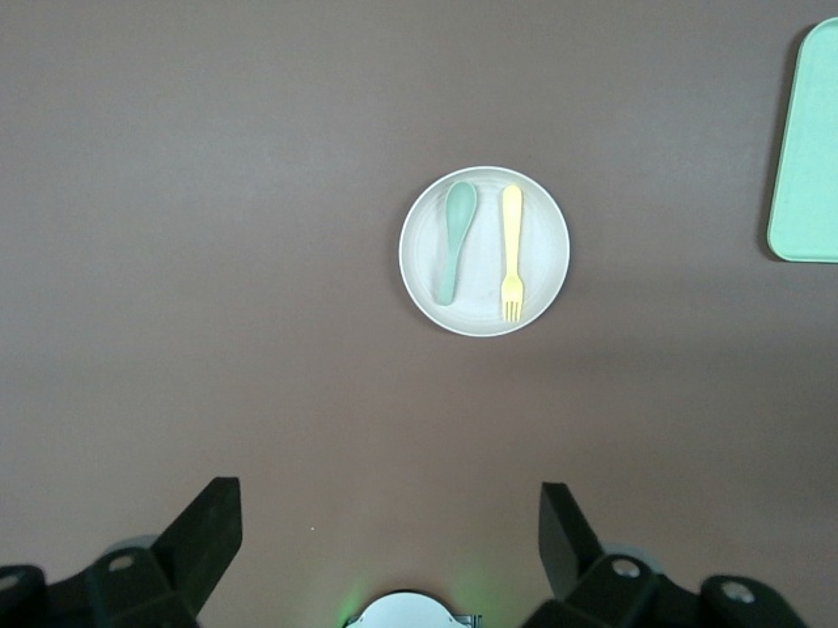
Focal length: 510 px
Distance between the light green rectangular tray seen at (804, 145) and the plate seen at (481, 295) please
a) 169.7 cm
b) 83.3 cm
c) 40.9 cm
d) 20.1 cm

c

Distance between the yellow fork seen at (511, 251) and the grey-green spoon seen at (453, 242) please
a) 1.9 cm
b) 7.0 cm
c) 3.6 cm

b

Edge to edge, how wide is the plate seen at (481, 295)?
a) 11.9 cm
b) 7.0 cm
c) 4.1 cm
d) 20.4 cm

d

